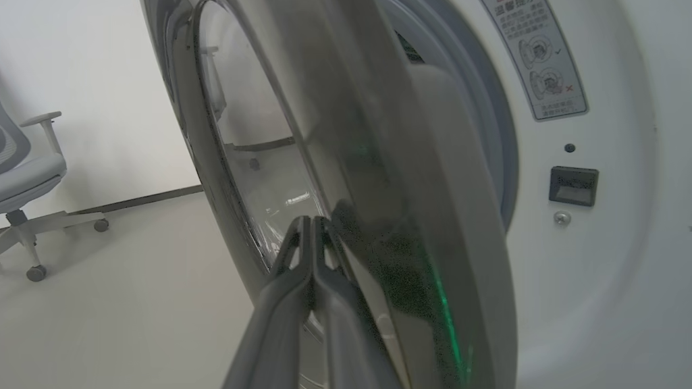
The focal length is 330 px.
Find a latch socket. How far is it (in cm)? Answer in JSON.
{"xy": [573, 186], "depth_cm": 17.5}
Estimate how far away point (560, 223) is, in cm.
18.7
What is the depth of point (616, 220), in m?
0.16
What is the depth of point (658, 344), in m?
0.15
